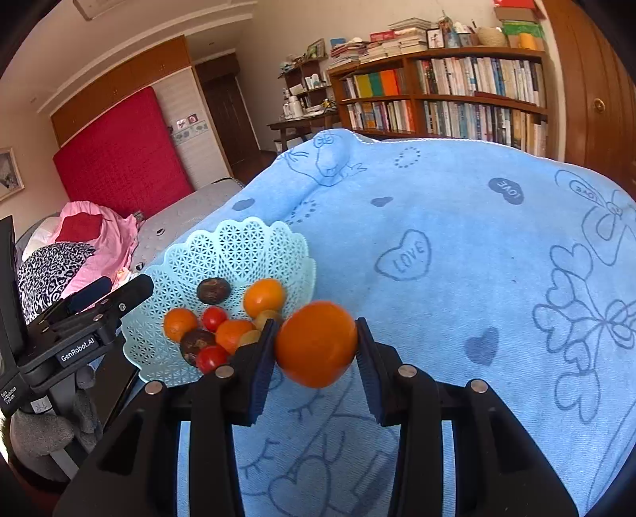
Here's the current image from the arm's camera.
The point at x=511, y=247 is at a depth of 21 centimeters.
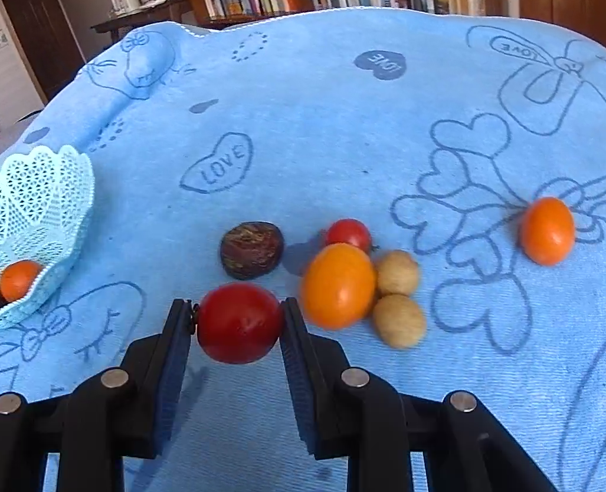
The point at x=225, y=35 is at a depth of 51 centimeters.
